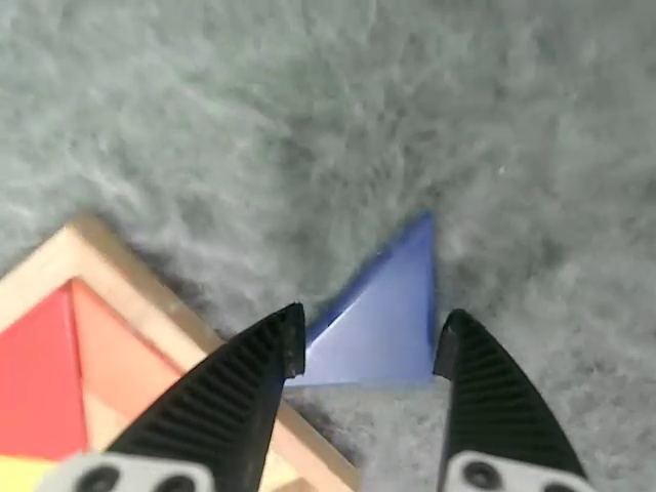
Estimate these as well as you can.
(1) Is the spot at (64, 263) set back farther from the camera than the spot at (341, 476)?
Solution: No
(2) Give me the range from the camera to the wooden tray @ (131, 280).
Solution: 0.123 metres
(3) Which one's further back, the spot at (525, 95) or the blue triangle @ (386, 301)?
Solution: The blue triangle @ (386, 301)
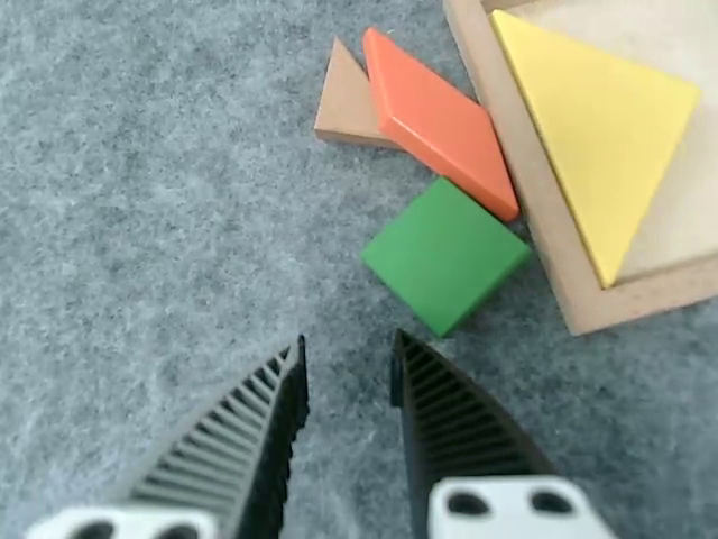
(4) Give me the range from the camera to the orange parallelogram @ (436, 121).
Solution: 0.146 metres
(5) Which one's further back, the green square @ (447, 255) or the spot at (355, 215)?
Solution: The spot at (355, 215)
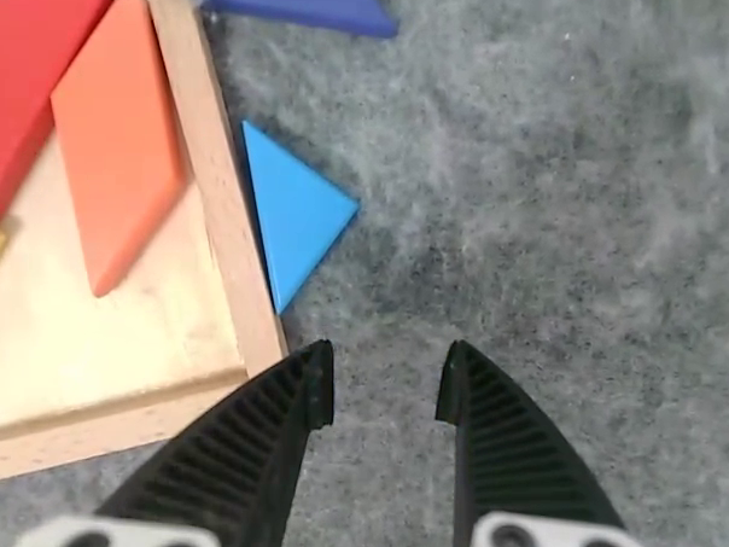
(6) Give me the range from the camera to the blue triangle @ (292, 213).
Solution: 0.137 metres
(7) Which one's further back, the spot at (366, 455) or the spot at (87, 141)?
Solution: The spot at (366, 455)
